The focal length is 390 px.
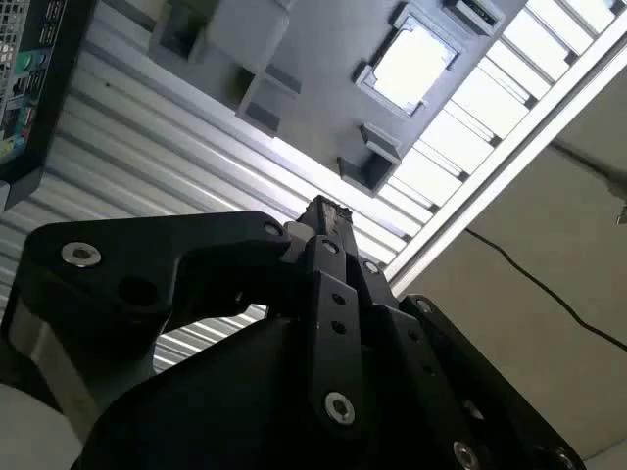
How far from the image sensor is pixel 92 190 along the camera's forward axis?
0.355 metres

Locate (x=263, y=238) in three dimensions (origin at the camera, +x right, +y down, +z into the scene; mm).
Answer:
(-13, 1, 105)

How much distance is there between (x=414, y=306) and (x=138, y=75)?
11.56 inches

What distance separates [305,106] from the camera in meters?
0.313

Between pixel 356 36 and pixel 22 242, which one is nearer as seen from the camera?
pixel 356 36

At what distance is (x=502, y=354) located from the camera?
1.674 meters

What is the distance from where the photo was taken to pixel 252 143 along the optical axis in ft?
1.097

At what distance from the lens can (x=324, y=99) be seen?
12.19 inches

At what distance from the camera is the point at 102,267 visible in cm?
7.2

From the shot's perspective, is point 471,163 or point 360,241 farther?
point 360,241

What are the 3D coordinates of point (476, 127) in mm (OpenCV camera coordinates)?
(141, -91, 331)

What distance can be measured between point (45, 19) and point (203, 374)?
0.292 m

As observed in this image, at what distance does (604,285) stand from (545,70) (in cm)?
130.9

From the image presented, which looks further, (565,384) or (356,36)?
(565,384)

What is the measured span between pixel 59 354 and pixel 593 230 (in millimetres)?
1271

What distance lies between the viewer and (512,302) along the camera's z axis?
1487 millimetres

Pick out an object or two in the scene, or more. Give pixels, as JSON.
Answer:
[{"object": "dark cable", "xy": [547, 289]}]

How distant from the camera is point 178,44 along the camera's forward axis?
0.264 m
